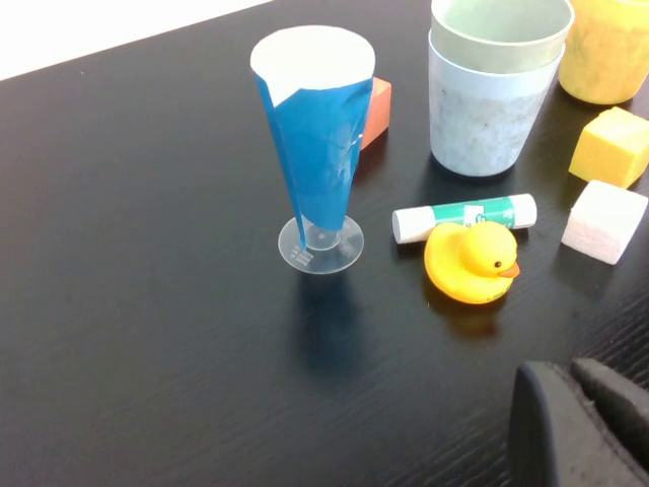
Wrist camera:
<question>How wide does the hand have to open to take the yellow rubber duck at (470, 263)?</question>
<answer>Approximately 2 inches.</answer>
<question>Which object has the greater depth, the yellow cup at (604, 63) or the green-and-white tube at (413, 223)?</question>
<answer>The yellow cup is the farther one.</answer>
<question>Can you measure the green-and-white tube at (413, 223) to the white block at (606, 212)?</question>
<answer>Roughly 4 inches in a straight line.</answer>
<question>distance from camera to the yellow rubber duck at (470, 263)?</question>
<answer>The depth is 13 inches.</answer>
